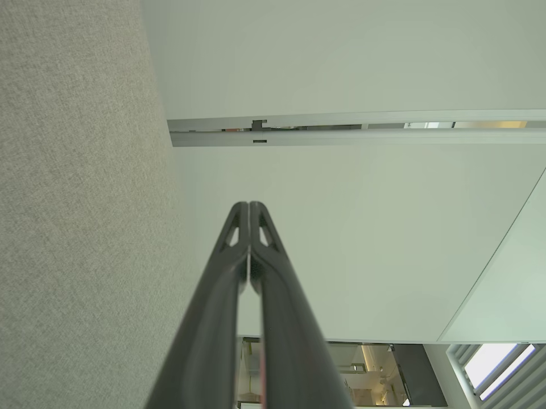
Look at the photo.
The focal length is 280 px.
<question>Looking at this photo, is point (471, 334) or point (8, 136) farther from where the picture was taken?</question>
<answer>Point (471, 334).</answer>
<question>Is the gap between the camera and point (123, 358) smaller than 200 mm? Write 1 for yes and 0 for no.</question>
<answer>0</answer>
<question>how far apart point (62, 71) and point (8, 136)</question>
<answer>64 mm.</answer>
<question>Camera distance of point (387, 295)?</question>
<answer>1047 mm.</answer>
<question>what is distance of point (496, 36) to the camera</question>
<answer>598 mm.</answer>
